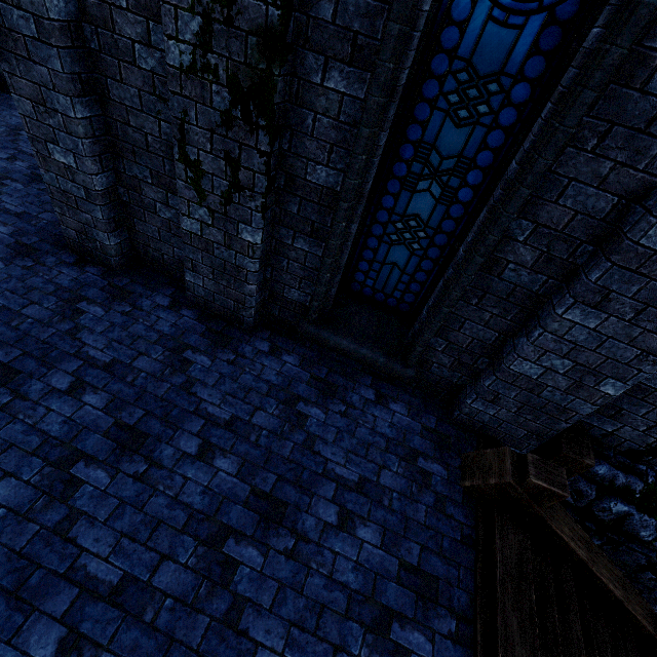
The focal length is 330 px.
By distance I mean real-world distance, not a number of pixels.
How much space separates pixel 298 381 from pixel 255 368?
56 cm

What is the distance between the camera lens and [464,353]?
380 centimetres

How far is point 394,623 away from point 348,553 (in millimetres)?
589

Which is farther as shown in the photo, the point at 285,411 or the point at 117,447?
the point at 285,411

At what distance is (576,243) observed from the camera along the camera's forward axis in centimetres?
272

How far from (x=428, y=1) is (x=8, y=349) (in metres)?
4.86

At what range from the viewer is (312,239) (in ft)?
11.6

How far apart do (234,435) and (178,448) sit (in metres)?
0.54

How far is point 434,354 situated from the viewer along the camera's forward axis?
3.96m

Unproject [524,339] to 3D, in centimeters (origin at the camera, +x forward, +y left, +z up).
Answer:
(321, -191, -11)

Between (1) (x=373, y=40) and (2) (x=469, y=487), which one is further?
(2) (x=469, y=487)

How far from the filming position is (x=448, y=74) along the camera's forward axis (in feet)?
8.79

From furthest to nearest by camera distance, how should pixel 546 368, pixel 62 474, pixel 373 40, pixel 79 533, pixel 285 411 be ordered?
pixel 285 411
pixel 546 368
pixel 62 474
pixel 79 533
pixel 373 40

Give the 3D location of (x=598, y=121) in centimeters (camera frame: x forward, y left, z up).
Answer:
(223, -183, 140)

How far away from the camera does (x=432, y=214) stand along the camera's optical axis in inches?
134

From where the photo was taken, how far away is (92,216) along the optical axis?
4.07 m

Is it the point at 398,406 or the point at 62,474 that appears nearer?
the point at 62,474

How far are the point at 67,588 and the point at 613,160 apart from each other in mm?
4953

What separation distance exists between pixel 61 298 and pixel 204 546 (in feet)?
11.3

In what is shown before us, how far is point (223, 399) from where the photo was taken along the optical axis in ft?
12.0

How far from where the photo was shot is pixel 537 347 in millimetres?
3115

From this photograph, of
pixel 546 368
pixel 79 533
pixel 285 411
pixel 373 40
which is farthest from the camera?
pixel 285 411

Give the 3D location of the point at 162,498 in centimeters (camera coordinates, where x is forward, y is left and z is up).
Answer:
(288, 145, -149)
